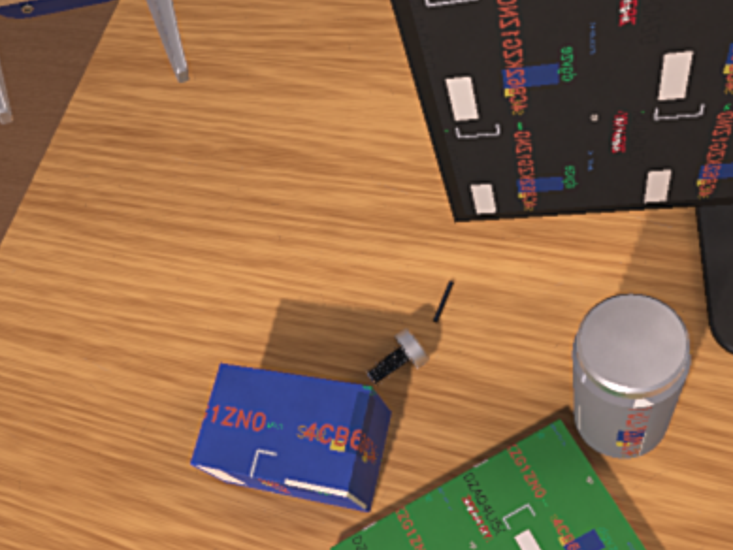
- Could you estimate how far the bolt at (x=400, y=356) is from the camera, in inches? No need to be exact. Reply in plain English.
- Close to 23 inches.
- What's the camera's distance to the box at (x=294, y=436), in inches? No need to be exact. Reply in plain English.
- It's roughly 21 inches from the lens.
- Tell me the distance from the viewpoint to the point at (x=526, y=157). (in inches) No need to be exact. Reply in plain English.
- 19 inches, roughly.
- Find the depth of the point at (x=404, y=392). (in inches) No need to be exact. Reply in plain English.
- I'd say 24 inches.
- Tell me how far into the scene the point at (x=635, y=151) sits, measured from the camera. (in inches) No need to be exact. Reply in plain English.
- It's 19 inches away.
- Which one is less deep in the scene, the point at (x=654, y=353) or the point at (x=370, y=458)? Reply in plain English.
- The point at (x=654, y=353) is nearer.
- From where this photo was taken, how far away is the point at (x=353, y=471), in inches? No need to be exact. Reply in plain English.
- Somewhere near 20 inches.
